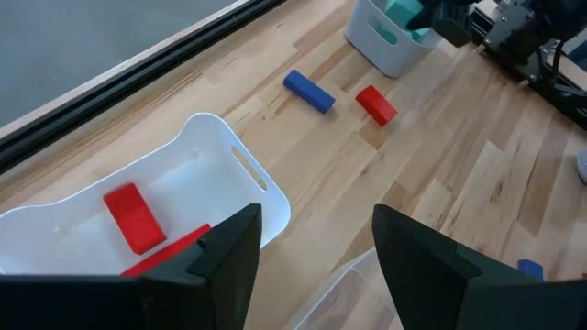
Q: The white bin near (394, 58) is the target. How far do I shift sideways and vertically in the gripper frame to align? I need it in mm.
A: Move 142 mm right and 59 mm up.
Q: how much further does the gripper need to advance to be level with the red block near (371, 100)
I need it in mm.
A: Roughly 354 mm.
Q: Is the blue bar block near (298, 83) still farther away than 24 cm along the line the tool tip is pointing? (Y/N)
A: Y.
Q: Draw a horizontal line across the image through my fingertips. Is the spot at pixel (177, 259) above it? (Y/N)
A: N.
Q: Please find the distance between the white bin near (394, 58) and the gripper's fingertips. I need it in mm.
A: Around 422 mm, I'd say.
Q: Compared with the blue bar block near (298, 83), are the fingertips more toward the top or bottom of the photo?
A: The fingertips are nearer the bottom of the photo than the blue bar block near (298, 83).
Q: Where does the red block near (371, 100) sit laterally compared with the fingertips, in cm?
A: My estimate is 10.2 cm right.
